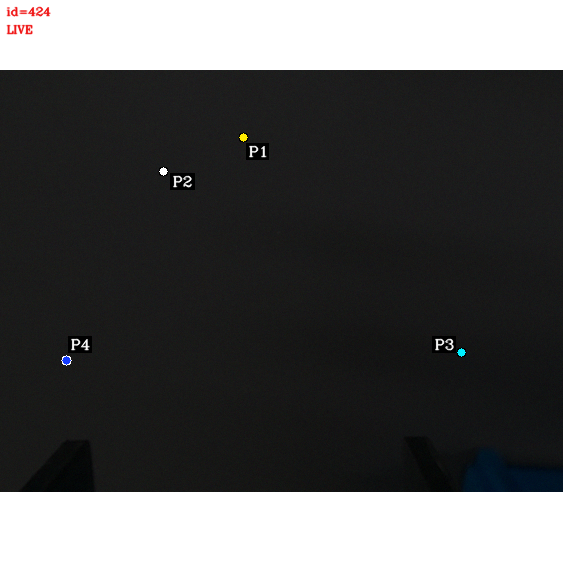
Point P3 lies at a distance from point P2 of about 13 inches.
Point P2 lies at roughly 18 inches from the camera.
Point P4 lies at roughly 20 inches from the camera.
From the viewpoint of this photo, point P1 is 18 inches away.
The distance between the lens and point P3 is 20 inches.
